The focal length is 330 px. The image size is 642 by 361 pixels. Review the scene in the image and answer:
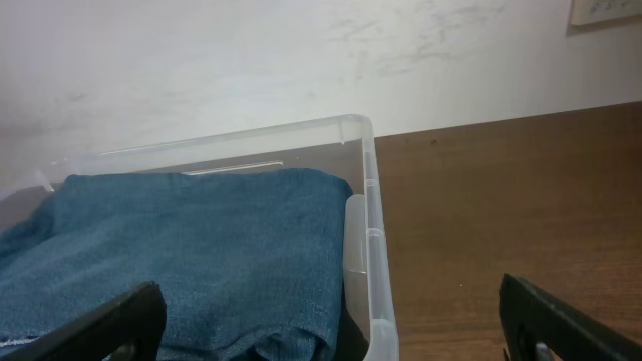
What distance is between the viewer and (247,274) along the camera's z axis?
20.5 centimetres

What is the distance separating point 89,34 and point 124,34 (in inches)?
2.61

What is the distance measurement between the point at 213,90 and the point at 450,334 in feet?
1.757

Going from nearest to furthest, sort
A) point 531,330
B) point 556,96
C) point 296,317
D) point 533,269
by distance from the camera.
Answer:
1. point 531,330
2. point 296,317
3. point 533,269
4. point 556,96

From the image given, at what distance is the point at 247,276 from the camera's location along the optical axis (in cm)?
20.3

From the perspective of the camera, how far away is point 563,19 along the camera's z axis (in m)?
0.486

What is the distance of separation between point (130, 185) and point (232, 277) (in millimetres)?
223

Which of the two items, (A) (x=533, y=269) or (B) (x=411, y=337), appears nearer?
(B) (x=411, y=337)

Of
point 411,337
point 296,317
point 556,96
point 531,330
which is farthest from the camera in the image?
point 556,96

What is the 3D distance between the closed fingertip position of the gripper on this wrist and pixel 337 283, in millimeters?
103

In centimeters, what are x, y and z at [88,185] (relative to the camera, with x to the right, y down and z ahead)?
(-26.3, 0.7, 37.0)

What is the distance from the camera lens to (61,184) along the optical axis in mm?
383

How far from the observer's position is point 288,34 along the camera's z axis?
1.763 feet

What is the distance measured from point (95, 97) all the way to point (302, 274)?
642 millimetres

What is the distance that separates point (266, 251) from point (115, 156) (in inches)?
10.50

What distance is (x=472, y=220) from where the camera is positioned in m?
0.366

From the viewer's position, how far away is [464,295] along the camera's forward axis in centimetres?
28.3

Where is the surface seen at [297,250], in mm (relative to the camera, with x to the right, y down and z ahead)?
(-14, 47, 215)

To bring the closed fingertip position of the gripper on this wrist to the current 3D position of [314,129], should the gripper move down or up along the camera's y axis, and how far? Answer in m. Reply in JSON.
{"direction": "up", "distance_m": 0.087}

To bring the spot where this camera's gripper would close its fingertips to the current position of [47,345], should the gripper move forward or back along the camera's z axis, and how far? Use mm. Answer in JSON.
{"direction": "back", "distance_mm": 35}

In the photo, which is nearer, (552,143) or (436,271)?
(436,271)

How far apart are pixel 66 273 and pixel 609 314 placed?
407mm

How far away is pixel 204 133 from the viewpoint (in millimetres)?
641

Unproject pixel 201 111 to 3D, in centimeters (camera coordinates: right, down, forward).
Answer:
(-22.3, -12.9, 61.9)

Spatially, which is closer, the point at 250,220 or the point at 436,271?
the point at 250,220

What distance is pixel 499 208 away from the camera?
0.376 m

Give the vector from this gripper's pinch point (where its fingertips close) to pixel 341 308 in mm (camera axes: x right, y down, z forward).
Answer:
(14, 42, 99)
